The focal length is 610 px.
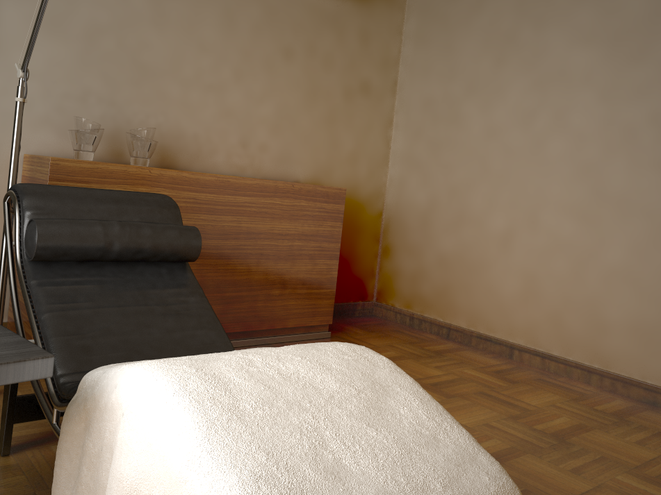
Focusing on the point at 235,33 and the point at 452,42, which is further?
the point at 452,42

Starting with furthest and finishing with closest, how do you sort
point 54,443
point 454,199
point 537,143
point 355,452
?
point 454,199 → point 537,143 → point 54,443 → point 355,452

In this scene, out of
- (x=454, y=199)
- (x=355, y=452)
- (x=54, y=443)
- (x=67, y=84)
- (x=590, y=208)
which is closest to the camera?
(x=355, y=452)

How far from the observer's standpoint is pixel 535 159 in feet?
11.7

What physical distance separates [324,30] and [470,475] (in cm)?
327

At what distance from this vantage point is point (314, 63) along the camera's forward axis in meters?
3.88

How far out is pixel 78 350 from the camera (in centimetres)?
171

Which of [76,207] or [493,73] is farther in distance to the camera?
[493,73]

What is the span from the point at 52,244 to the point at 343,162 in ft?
8.37

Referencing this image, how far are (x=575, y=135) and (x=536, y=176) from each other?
321mm

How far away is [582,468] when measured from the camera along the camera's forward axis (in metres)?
2.25

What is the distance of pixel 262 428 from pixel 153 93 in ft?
8.33

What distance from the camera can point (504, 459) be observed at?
7.39 feet

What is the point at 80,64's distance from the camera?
2950 millimetres

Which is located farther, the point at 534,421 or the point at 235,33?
the point at 235,33

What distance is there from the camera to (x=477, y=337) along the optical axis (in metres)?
3.87

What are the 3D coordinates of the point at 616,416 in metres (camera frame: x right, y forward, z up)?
(1.29, 2.86, -0.76)

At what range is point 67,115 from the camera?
295 cm

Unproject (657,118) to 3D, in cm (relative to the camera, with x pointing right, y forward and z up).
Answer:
(164, 306, 65)

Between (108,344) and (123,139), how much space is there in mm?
1661

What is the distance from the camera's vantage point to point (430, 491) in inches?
44.2

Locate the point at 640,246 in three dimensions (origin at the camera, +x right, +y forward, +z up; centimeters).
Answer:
(156, 313, 1)

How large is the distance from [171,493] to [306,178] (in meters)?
3.05
